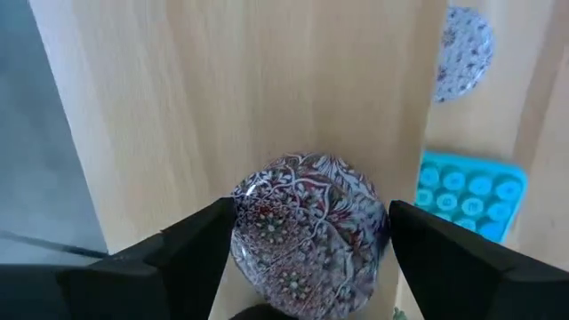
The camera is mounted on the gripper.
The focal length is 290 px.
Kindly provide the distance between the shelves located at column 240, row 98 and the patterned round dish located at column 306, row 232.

Roughly 0.068 metres in a straight line.

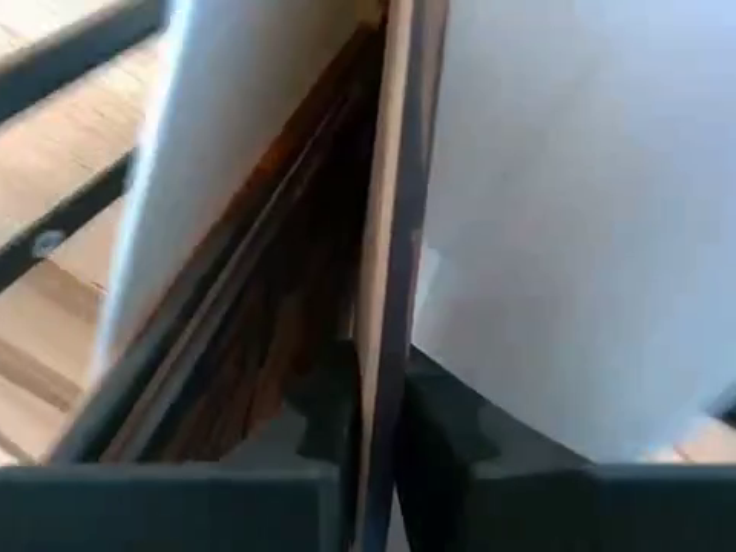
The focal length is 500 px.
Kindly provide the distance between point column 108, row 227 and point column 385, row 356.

Roughly 0.242 metres in a straight line.

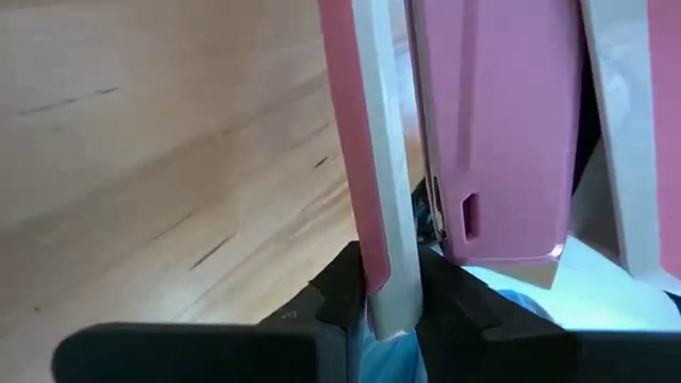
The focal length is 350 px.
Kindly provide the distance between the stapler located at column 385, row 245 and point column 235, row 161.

Roughly 0.044 metres in a straight line.

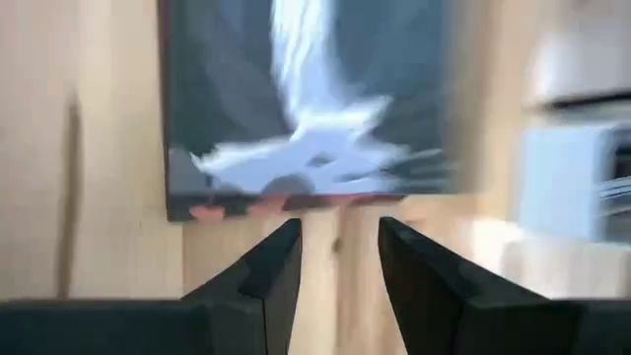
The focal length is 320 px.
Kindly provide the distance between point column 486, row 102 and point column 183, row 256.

Roughly 0.251 metres in a straight line.

